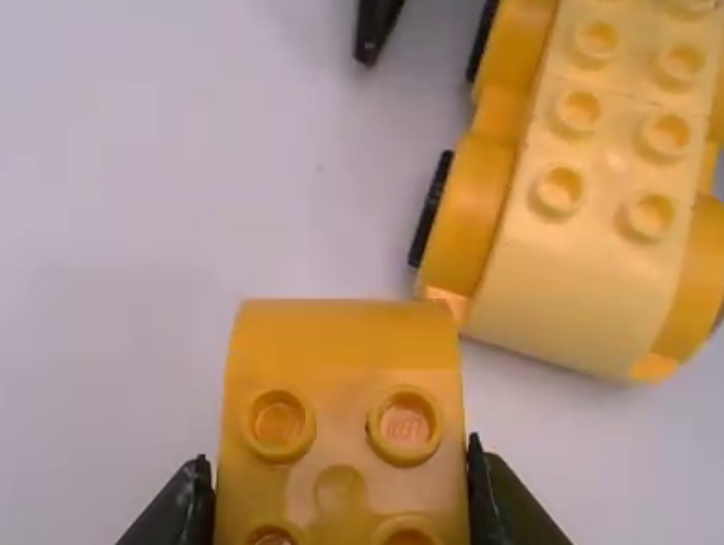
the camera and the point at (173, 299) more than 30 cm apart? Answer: nope
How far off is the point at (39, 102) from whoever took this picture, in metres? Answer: 0.181 m
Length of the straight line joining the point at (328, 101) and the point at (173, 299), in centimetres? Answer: 6.3 cm
